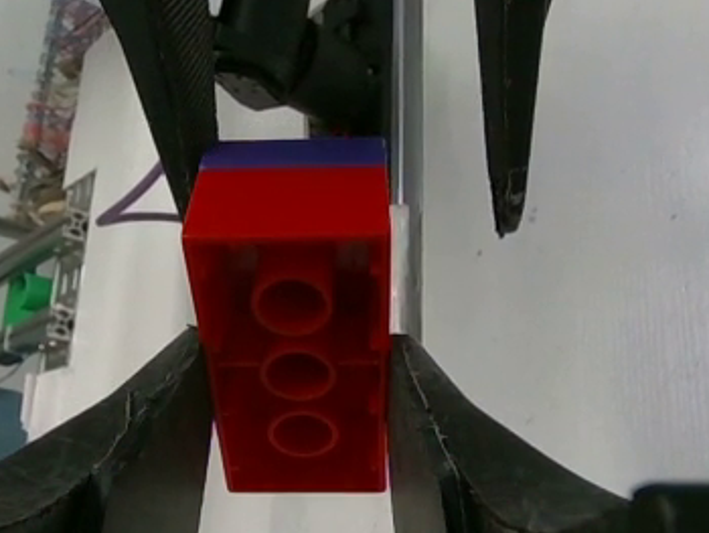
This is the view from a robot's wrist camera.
Operator: Which lies at the greater depth: the spot at pixel x=118, y=232 or the spot at pixel x=473, y=120? Use a full sentence.
Robot: When the spot at pixel x=118, y=232 and the spot at pixel x=473, y=120 are compared by camera distance, the farther is the spot at pixel x=118, y=232.
Operator: Find the distance between the spot at pixel x=635, y=126 and the camera. Roughly is fine. Use a full sentence.
Robot: The scene depth at the spot at pixel x=635, y=126 is 417 mm.
Operator: Tell me the distance from the camera to the spot at pixel x=511, y=477. Roughly is fine. Use a full sentence.
Robot: Relative to the camera, the spot at pixel x=511, y=477 sits at a depth of 81 mm.
Operator: What's the depth of the spot at pixel x=288, y=90 in this frame? Roughly is fine. Use a full sentence.
Robot: The distance between the lens and the spot at pixel x=288, y=90 is 524 mm.
